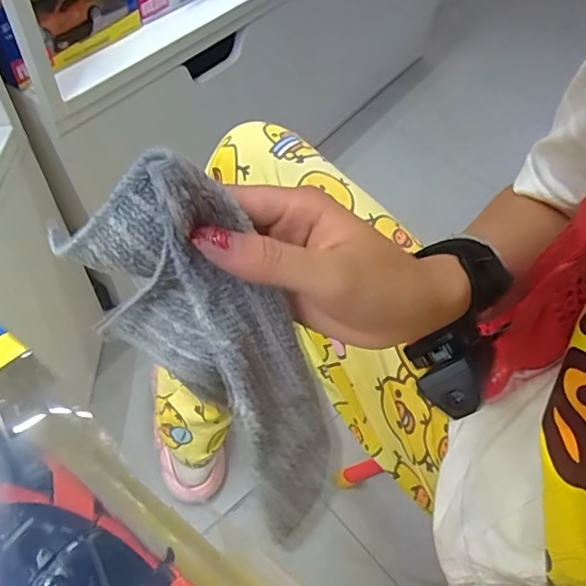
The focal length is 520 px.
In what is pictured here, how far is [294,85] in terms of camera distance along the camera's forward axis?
44.92 inches

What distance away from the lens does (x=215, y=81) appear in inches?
35.21

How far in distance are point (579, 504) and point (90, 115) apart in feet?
2.325

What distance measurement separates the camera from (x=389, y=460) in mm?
500

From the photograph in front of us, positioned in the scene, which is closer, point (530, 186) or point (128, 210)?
point (128, 210)

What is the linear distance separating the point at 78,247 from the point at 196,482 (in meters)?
0.647

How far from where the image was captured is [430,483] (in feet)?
1.538

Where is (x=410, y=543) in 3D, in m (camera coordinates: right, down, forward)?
(0.173, 0.370, 0.766)

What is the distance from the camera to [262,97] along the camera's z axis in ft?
3.486

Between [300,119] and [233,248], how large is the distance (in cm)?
110.4

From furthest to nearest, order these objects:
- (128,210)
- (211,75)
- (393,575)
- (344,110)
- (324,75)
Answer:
(344,110) > (324,75) > (211,75) > (393,575) > (128,210)

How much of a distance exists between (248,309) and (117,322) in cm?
6.0

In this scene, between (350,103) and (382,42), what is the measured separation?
208 millimetres

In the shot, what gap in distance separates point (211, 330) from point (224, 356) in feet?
0.044

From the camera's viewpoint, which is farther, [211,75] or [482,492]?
[211,75]

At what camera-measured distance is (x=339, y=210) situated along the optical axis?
235 millimetres

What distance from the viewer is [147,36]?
0.790 metres

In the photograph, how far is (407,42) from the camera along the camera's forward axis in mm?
1570

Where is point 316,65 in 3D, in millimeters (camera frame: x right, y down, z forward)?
(54, -519, 1182)

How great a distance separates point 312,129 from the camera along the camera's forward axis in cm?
132.3

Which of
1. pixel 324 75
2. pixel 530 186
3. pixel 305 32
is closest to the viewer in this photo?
pixel 530 186

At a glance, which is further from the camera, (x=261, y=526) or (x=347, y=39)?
(x=347, y=39)

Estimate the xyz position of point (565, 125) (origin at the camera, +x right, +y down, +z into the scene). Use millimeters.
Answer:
(177, -109, 336)
